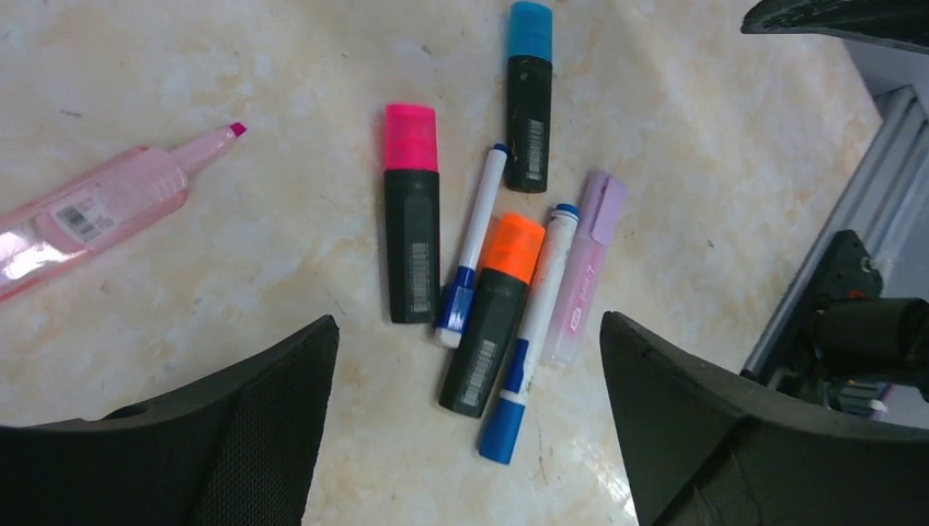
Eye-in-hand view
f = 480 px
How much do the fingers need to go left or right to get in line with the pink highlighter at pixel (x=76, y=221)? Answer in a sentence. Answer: The lateral offset of the pink highlighter at pixel (x=76, y=221) from the gripper fingertips is 14 centimeters left.
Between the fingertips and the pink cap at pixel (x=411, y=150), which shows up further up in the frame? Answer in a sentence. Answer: The pink cap at pixel (x=411, y=150) is further up in the frame.
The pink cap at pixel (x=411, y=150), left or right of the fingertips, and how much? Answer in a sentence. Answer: To line the gripper up with the pink cap at pixel (x=411, y=150), it needs to move 3 centimeters left.
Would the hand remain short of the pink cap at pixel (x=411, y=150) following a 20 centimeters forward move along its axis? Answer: No
